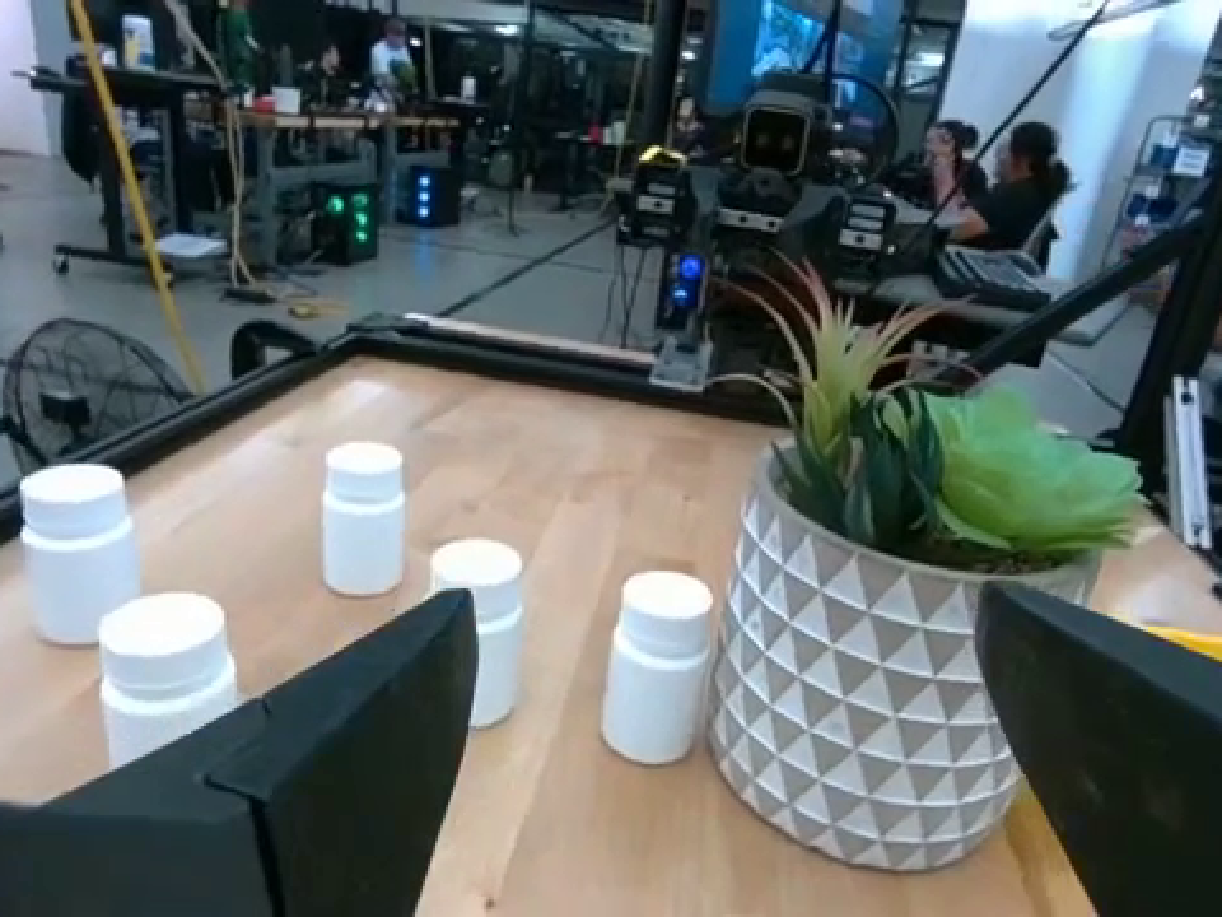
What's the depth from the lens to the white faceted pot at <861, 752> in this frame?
28.3 centimeters

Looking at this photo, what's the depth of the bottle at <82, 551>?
34.2 centimeters

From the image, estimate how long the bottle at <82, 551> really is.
7.7 centimeters

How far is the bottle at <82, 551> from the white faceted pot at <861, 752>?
32.2 centimeters

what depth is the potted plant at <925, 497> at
26.2 centimeters

